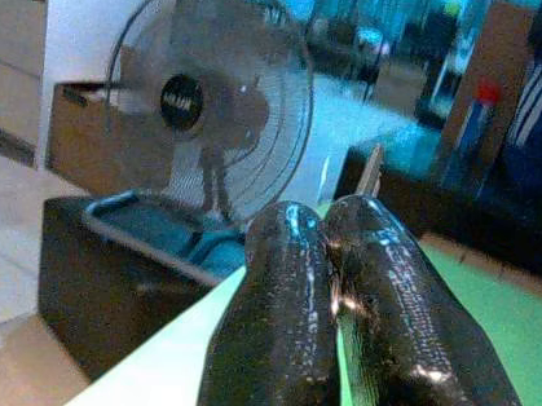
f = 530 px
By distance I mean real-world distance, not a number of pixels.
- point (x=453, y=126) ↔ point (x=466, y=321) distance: 128 centimeters.
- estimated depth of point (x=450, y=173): 103 centimeters.
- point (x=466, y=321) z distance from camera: 7 centimeters.
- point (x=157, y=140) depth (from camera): 94 centimeters.
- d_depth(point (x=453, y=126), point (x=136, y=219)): 22 centimeters.
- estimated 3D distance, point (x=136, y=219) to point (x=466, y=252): 63 centimeters.
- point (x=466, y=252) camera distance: 93 centimeters.
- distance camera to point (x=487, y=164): 116 centimeters.
